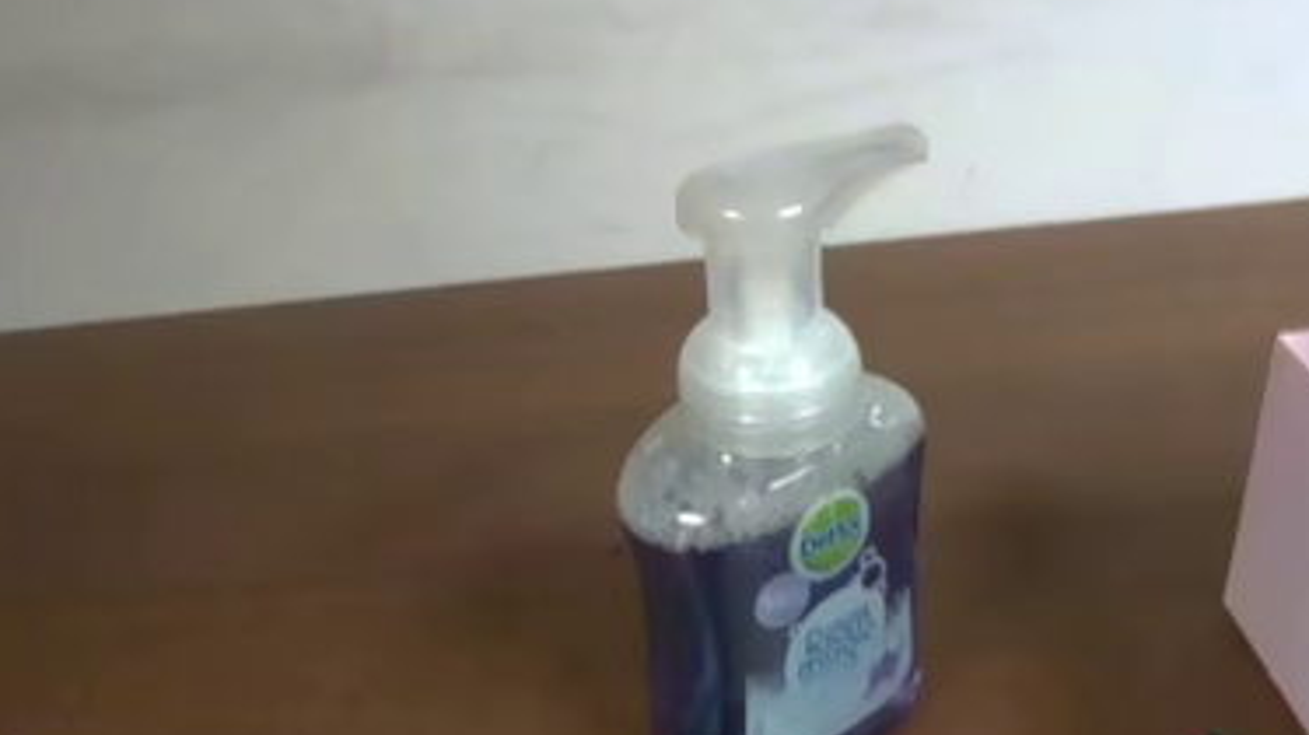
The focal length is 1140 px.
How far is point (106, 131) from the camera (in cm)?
60.7
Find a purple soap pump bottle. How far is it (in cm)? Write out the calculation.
Position in the image: (771, 470)
Edges: (628, 465), (919, 468)
Apparent size = √((919 − 628)² + (468 − 465)²) = 291 px
True size ≈ 7.0 cm
Depth = focal length × true size ÷ apparent size = 1140 × 7.0 ÷ 291 = 27.4 cm
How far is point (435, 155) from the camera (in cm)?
60.7
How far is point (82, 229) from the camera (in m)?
0.637
